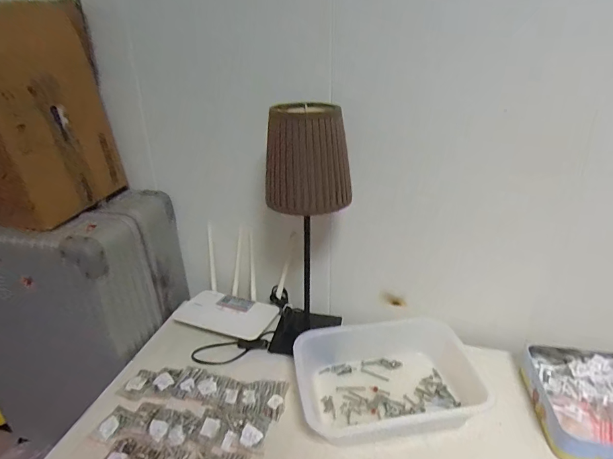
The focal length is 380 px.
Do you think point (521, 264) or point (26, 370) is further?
point (26, 370)

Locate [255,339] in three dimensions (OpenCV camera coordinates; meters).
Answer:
(-0.098, 0.210, 0.735)

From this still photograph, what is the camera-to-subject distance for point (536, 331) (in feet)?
2.387

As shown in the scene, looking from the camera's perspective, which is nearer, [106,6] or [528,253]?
[106,6]

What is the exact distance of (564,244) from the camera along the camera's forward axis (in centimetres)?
70.8

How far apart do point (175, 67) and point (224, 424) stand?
26.73 inches

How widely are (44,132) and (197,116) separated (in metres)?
0.309

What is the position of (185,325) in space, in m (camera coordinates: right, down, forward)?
(-0.242, 0.191, 0.767)

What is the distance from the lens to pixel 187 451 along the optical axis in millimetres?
546

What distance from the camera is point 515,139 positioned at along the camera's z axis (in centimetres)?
70.2

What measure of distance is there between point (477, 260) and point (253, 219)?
0.462 m

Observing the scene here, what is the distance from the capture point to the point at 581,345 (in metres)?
0.701

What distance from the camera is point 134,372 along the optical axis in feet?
2.187

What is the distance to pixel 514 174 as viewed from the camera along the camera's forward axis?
0.719 m

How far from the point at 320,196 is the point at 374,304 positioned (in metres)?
0.339

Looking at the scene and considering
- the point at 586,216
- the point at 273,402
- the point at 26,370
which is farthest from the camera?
the point at 26,370

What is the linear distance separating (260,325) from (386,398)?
0.273m

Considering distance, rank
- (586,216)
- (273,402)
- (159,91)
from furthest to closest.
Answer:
(159,91) > (586,216) > (273,402)

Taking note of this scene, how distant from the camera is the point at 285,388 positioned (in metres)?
0.640

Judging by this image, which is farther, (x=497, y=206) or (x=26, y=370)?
(x=26, y=370)

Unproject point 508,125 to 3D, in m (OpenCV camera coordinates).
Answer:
(0.367, -0.188, 0.696)

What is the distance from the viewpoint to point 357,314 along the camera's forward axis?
817 mm

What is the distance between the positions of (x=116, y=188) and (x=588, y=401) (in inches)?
35.90
